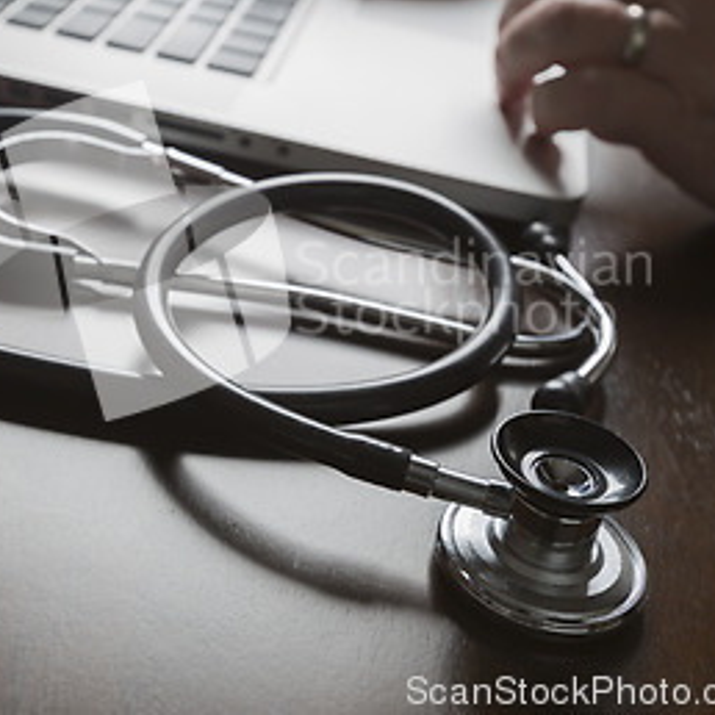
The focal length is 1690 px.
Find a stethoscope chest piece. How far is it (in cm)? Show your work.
Position in the image: (552, 530)
Opposite edges: (536, 633), (575, 417)
Size in pixels = sqrt((575 - 536)^2 + (633 - 417)^2) = 219 px
Real size ≈ 5.5 cm
Depth = focal length * real size / size in pixels = 1690 * 5.5 / 219 = 42.4 cm
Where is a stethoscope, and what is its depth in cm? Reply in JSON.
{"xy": [478, 533], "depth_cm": 43.0}
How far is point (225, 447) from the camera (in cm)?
44.8
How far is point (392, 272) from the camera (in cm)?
53.0
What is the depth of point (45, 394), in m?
0.46
